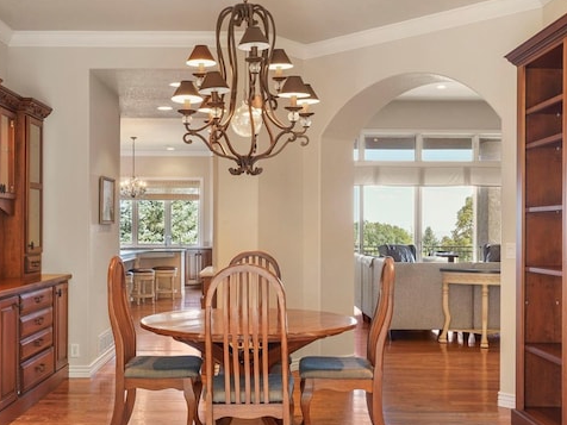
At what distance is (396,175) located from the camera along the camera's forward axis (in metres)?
9.92

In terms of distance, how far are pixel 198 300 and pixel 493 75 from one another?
6.90 meters

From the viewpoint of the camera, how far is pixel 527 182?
152 inches

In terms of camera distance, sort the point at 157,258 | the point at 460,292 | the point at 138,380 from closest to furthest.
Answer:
the point at 138,380, the point at 460,292, the point at 157,258

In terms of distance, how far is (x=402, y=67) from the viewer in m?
4.96

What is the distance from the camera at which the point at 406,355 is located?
234 inches

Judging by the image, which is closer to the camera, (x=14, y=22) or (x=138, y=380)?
(x=138, y=380)

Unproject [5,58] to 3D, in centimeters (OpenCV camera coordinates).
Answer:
(-224, -124, 494)

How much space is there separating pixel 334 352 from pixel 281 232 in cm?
121

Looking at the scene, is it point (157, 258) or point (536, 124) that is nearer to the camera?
point (536, 124)

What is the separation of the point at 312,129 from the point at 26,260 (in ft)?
8.40

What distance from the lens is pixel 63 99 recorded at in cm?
504

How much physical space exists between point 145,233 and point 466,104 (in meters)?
6.55

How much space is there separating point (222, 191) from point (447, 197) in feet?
19.2

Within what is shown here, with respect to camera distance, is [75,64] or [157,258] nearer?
[75,64]

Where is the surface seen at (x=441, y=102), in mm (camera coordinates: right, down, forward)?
(2385, -1658, 9663)

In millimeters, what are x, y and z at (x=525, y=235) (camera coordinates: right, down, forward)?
(1460, 138, 3858)

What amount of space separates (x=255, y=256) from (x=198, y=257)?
8.17 m

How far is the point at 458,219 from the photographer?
10.1 m

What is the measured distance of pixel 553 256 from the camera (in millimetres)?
3865

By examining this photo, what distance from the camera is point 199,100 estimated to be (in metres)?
3.64

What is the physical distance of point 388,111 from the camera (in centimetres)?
966

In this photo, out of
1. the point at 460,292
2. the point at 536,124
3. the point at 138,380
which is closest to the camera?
the point at 138,380
